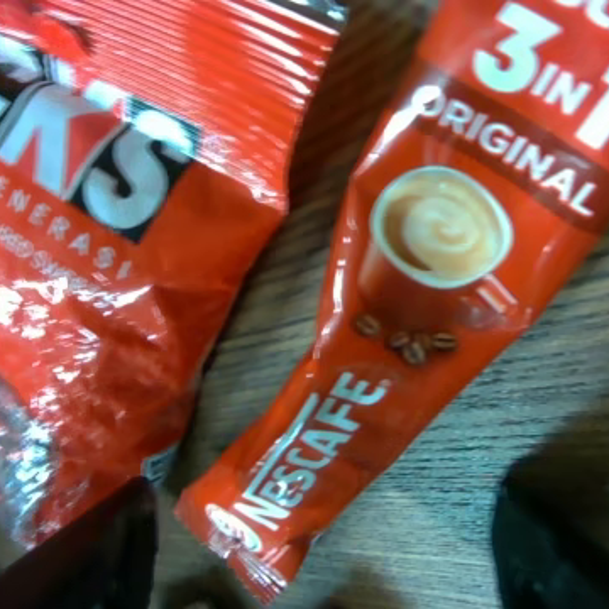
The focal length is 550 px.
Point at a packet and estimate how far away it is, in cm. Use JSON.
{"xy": [557, 90], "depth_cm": 5.9}
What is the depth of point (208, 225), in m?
0.086
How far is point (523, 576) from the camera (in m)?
0.080
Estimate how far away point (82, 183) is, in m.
0.088
